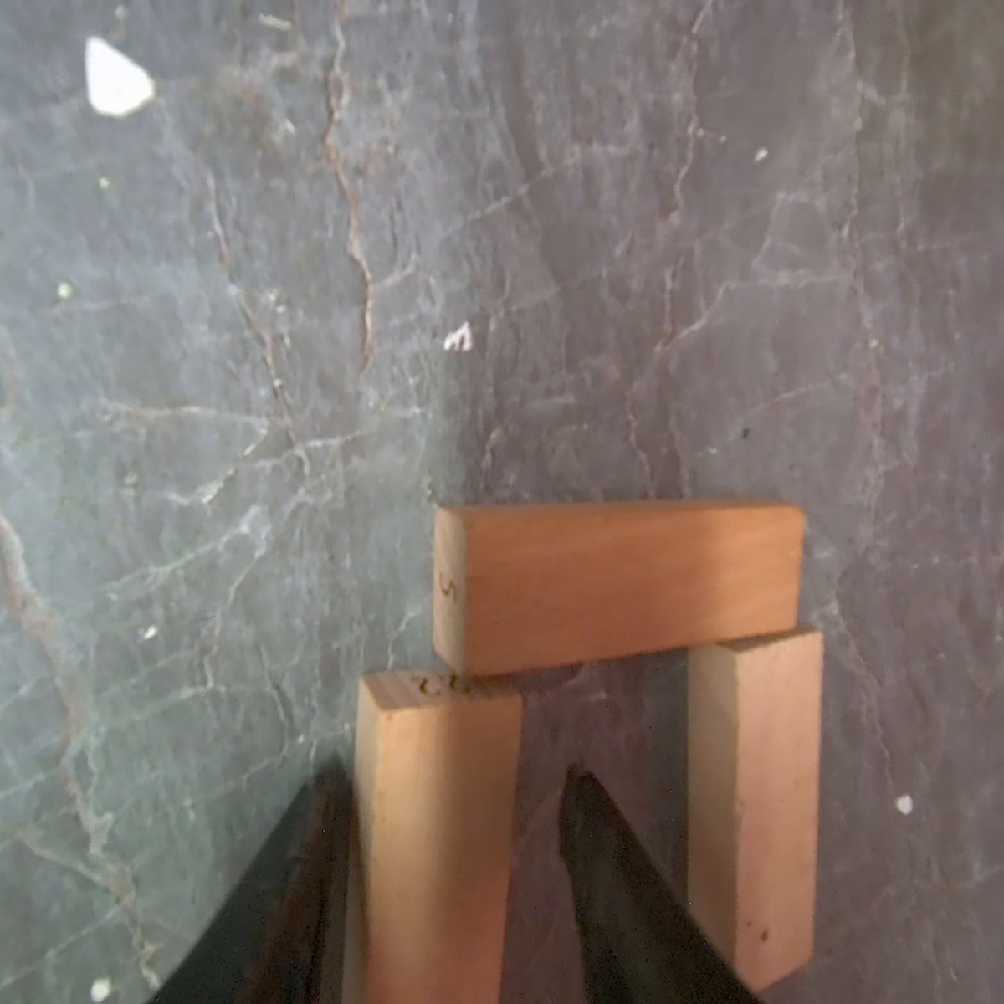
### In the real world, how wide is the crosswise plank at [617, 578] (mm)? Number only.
26

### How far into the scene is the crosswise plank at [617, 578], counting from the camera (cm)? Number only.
10.1

